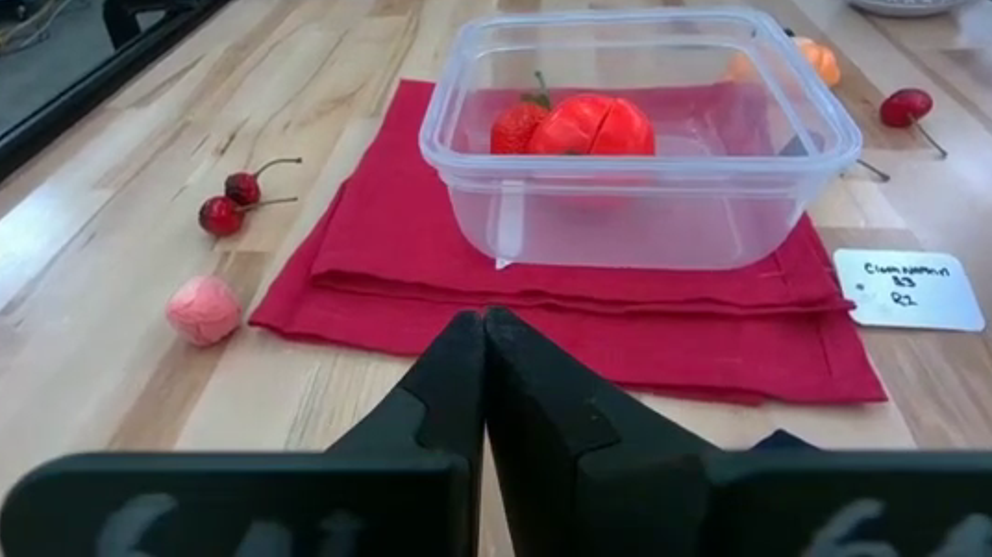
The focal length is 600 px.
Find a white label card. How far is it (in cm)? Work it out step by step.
Location: (907, 287)
Opposite edges: (843, 286), (972, 293)
Size in pixels = sqrt((972 - 843)^2 + (293 - 286)^2) = 129 px
True size: about 5.4 cm
Distance from the camera = focal length * true size / size in pixels = 600 * 5.4 / 129 = 25.1 cm
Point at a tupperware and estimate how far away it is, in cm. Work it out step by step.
Location: (694, 208)
Opposite edges: (419, 138), (861, 138)
Size in pixels = 861 - 419 = 442 px
True size: about 17.5 cm
Distance from the camera = focal length * true size / size in pixels = 600 * 17.5 / 442 = 23.8 cm
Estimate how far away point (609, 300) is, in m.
0.265
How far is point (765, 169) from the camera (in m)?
0.226
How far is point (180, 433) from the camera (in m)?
0.239
